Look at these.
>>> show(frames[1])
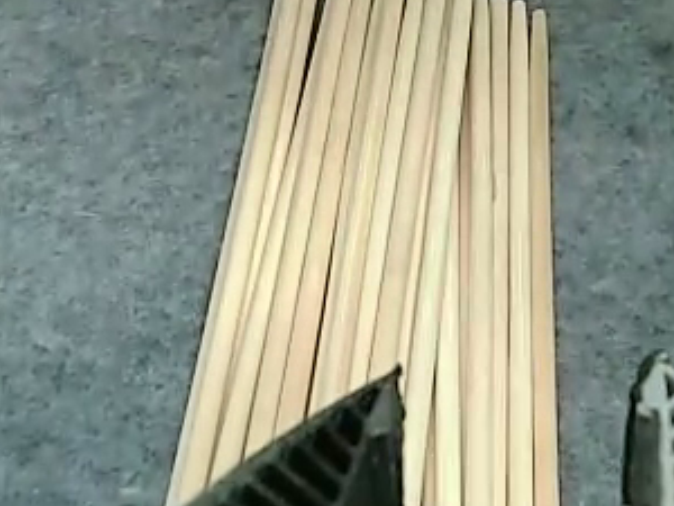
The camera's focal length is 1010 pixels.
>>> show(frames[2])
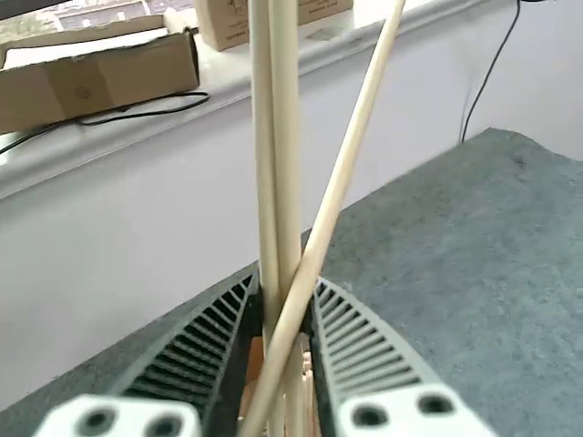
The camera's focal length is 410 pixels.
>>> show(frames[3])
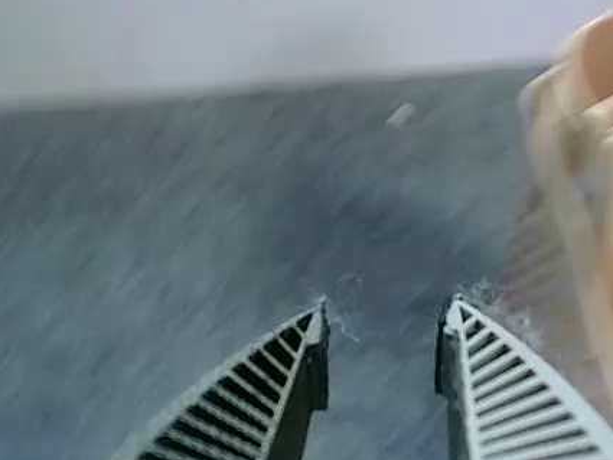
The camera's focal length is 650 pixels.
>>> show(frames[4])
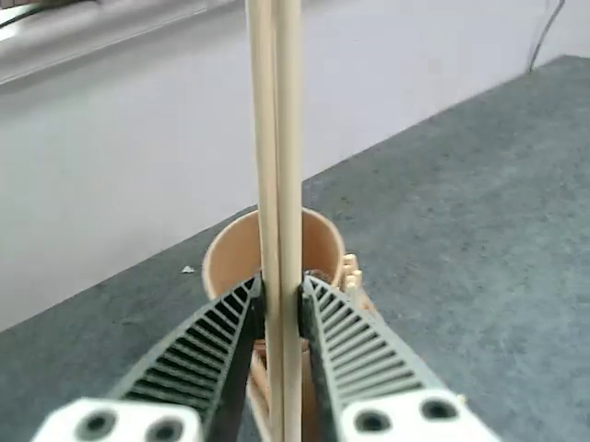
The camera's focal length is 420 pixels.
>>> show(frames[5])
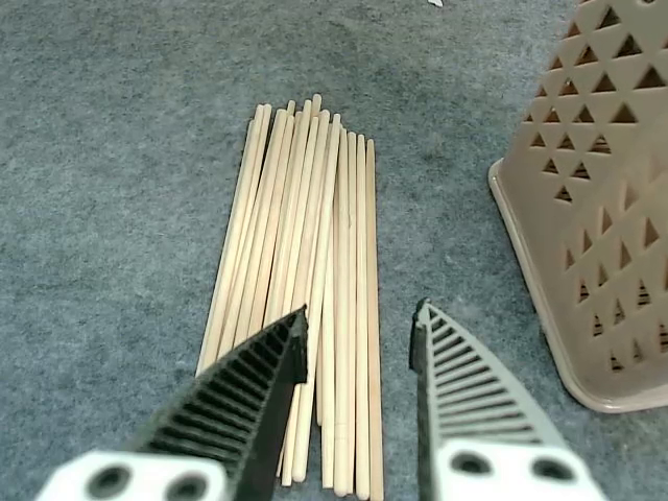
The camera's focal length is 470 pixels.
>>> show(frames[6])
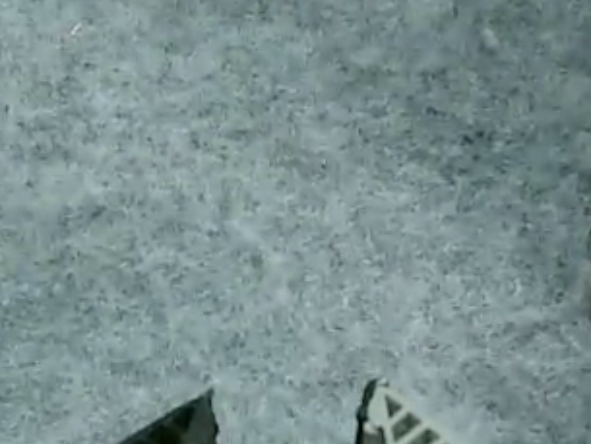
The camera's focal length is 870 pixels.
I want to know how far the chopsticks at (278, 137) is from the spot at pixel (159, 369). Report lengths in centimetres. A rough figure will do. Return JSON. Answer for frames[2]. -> {"answer_cm": 6}
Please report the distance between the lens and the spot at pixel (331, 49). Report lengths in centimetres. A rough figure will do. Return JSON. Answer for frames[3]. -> {"answer_cm": 45}
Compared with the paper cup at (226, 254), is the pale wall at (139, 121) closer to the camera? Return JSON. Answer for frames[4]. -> {"answer": false}
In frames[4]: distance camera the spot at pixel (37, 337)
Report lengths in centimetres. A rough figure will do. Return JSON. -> {"answer_cm": 44}
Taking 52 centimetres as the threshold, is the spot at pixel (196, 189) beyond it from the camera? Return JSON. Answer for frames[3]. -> {"answer": false}
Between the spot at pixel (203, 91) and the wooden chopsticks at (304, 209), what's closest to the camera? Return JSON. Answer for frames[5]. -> {"answer": "wooden chopsticks at (304, 209)"}
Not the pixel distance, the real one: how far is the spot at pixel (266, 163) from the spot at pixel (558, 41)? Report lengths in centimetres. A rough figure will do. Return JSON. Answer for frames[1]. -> {"answer_cm": 9}
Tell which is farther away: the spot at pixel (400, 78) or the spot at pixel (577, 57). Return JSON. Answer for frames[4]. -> {"answer": "spot at pixel (577, 57)"}
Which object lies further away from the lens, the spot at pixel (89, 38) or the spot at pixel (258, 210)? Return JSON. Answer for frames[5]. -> {"answer": "spot at pixel (89, 38)"}
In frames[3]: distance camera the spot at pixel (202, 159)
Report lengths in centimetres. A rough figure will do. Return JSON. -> {"answer_cm": 43}
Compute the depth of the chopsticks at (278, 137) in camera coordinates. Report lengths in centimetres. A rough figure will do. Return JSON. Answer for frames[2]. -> {"answer_cm": 11}
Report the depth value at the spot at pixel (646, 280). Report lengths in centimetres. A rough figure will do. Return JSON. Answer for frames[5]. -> {"answer_cm": 16}
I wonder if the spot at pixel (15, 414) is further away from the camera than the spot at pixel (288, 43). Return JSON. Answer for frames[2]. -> {"answer": true}
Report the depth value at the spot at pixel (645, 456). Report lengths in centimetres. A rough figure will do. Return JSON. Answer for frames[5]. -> {"answer_cm": 20}
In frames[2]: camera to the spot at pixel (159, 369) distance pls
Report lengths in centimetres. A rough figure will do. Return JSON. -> {"answer_cm": 9}
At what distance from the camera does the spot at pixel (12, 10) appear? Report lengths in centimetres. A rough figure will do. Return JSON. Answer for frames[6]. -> {"answer_cm": 20}
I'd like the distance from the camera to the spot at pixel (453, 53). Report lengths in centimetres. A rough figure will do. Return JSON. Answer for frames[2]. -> {"answer_cm": 59}
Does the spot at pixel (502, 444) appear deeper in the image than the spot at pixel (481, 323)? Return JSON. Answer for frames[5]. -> {"answer": false}
